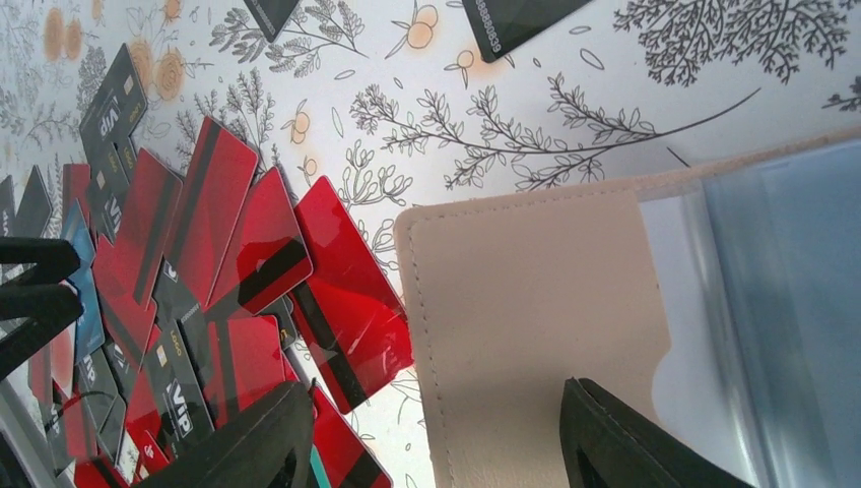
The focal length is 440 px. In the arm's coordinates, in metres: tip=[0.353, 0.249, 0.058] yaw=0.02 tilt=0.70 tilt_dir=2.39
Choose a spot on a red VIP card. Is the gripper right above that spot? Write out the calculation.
Red VIP card: pixel (350, 317)
Spot straight below the gripper: (441, 403)
Error right in the image ≈ -0.072 m
Error up in the image ≈ 0.008 m
Image right, in the arm's axes = (cos(yaw), sin(yaw)) = (cos(0.02), sin(0.02)) = (1.000, 0.020)
Image up, in the arm's axes = (-sin(yaw), cos(yaw)) = (-0.020, 1.000)
Move = error right * image right + error up * image up = -0.072 * (1.000, 0.020) + 0.008 * (-0.020, 1.000) = (-0.072, 0.007) m
New position = tip + move = (0.353, 0.249) + (-0.072, 0.007) = (0.281, 0.256) m
Distance to move = sqrt((-0.072)^2 + 0.007^2) = 0.072 m
Lined up (within 0.02 m)? 0.072 >= 0.02, so no
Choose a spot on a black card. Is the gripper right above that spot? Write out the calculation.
Black card: pixel (507, 20)
Spot straight below the gripper: (441, 403)
Error right in the image ≈ -0.002 m
Error up in the image ≈ 0.106 m
Image right, in the arm's axes = (cos(yaw), sin(yaw)) = (cos(0.02), sin(0.02)) = (1.000, 0.020)
Image up, in the arm's axes = (-sin(yaw), cos(yaw)) = (-0.020, 1.000)
Move = error right * image right + error up * image up = -0.002 * (1.000, 0.020) + 0.106 * (-0.020, 1.000) = (-0.004, 0.106) m
New position = tip + move = (0.353, 0.249) + (-0.004, 0.106) = (0.349, 0.355) m
Distance to move = sqrt((-0.004)^2 + 0.106^2) = 0.106 m
Lined up (within 0.02 m)? 0.106 >= 0.02, so no
